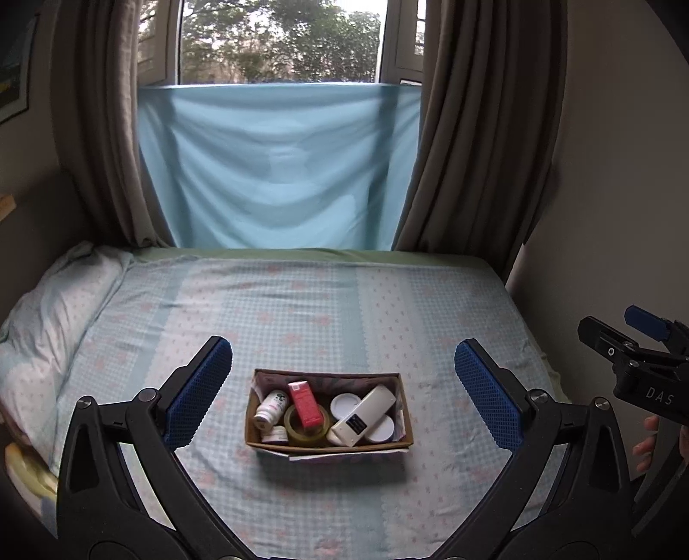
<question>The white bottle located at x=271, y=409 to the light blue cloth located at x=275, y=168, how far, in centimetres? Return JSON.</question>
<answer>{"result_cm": 93.6}</answer>
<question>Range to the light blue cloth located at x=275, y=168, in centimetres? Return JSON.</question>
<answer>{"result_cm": 105.9}</answer>
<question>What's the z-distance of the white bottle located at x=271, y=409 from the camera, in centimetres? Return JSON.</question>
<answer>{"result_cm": 47.9}</answer>
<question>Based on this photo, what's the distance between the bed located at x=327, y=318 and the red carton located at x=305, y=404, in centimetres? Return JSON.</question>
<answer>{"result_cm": 30.9}</answer>
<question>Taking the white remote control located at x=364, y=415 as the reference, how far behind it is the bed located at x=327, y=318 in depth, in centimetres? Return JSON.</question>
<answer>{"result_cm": 27.5}</answer>
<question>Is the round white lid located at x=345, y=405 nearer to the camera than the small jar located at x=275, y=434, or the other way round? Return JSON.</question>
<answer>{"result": "small jar"}</answer>
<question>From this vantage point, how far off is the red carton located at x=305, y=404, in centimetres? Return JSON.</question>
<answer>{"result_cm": 49.2}</answer>
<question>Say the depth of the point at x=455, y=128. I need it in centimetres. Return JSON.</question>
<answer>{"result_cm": 80.0}</answer>
